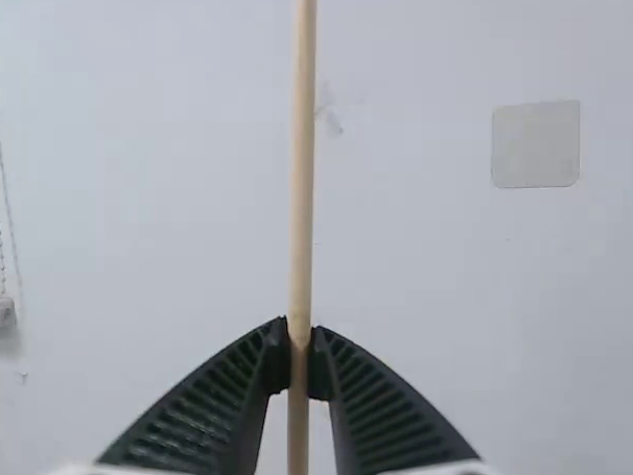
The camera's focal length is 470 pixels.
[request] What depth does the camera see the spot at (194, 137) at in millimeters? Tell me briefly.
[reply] About 431 mm.
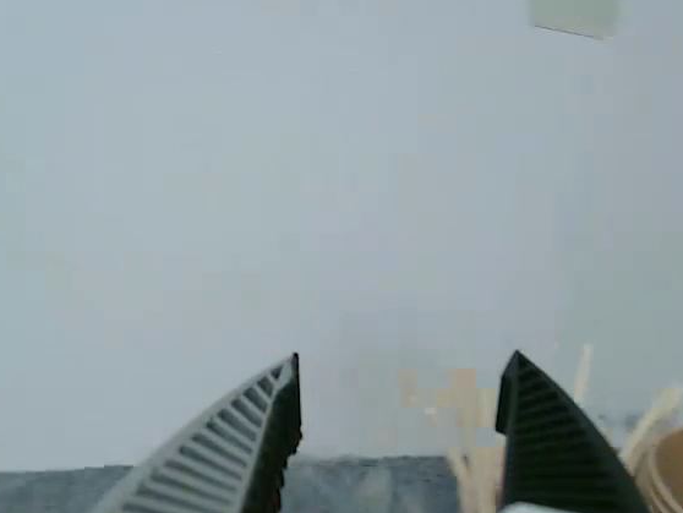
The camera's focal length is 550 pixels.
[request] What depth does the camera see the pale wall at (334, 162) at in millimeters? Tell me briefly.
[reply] About 338 mm.
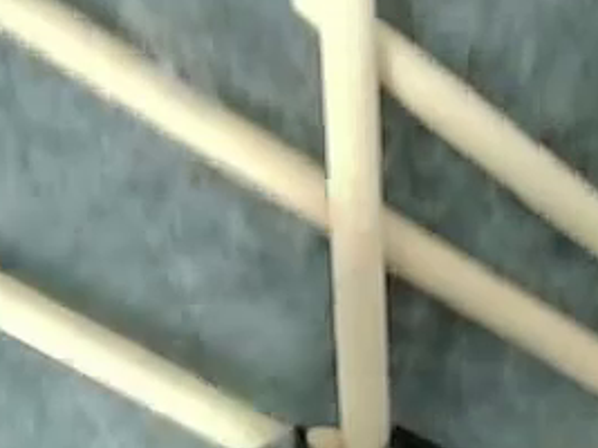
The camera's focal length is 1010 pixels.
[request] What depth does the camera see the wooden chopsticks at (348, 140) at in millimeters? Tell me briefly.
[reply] About 114 mm.
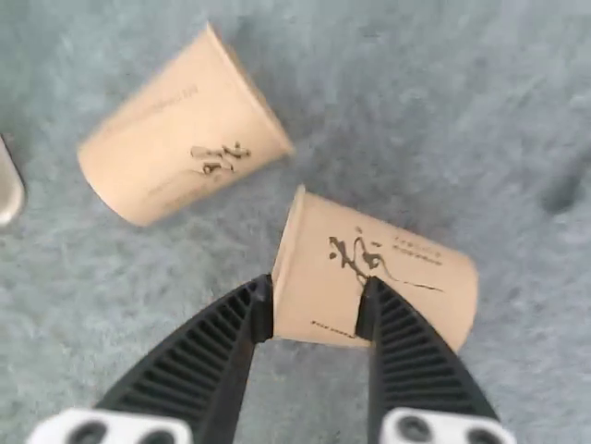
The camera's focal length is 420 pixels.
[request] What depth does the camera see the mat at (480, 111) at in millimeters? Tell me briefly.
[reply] About 238 mm.
